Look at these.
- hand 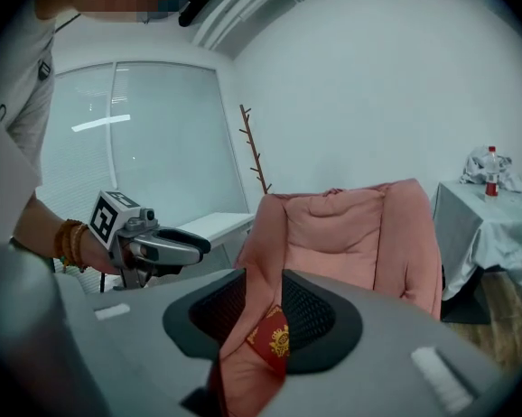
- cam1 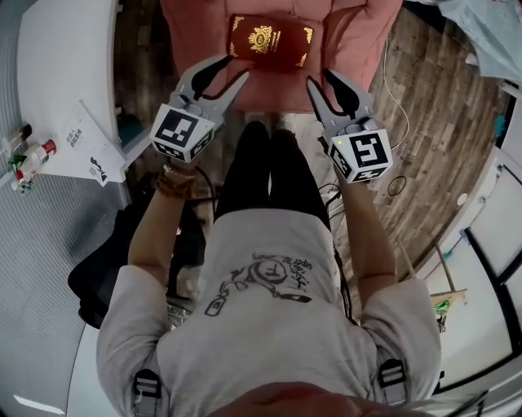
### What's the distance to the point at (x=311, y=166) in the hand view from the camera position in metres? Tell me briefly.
Looks like 1.124 m.

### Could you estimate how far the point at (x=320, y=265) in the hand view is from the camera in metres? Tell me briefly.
Depth: 0.480 m.

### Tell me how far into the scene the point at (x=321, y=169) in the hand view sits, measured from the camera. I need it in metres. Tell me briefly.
The camera is 1.080 m from the point at (x=321, y=169) in the hand view.

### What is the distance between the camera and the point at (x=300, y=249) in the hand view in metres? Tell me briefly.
Its depth is about 0.548 m.

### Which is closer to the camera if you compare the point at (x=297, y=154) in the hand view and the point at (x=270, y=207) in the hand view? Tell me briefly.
I'd say the point at (x=270, y=207) in the hand view.

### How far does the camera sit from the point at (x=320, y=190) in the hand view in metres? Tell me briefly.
I'd estimate 1.130 m.

